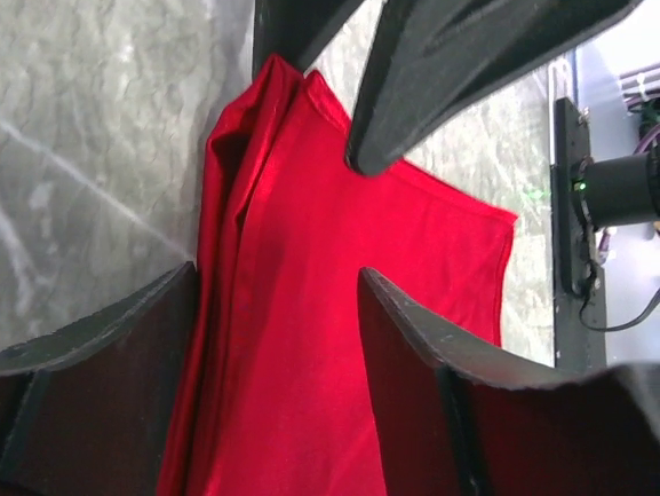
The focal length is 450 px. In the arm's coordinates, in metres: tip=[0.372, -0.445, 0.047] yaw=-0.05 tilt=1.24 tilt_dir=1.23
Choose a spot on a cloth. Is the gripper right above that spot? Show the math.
Cloth: pixel (272, 418)
Where the gripper would land: (245, 281)
Gap right in the picture ≈ 0.019 m
Gap up in the picture ≈ -0.049 m
Picture right, in the arm's axes = (cos(yaw), sin(yaw)) = (cos(-0.05), sin(-0.05)) = (0.999, -0.050)
Picture up, in the arm's axes = (-sin(yaw), cos(yaw)) = (0.050, 0.999)
Move = gap right × picture right + gap up × picture up = 0.019 × (0.999, -0.050) + (-0.049) × (0.050, 0.999) = (0.017, -0.050) m
Goal = tip + move = (0.372, -0.445) + (0.017, -0.050) = (0.389, -0.495) m
Distance to move = √(0.017² + (-0.050)²) = 0.053 m
Lined up (within 0.02 m)? 0.053 ≥ 0.02, so no
